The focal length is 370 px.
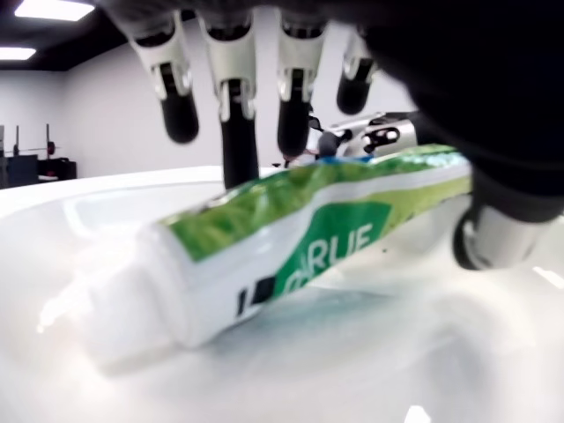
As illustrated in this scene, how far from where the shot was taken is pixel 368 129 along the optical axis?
6.52 inches

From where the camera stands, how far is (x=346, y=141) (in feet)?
0.58

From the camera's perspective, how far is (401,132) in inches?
6.07

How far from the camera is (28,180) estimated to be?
11.618ft

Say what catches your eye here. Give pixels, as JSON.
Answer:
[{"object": "tube", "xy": [308, 238]}]
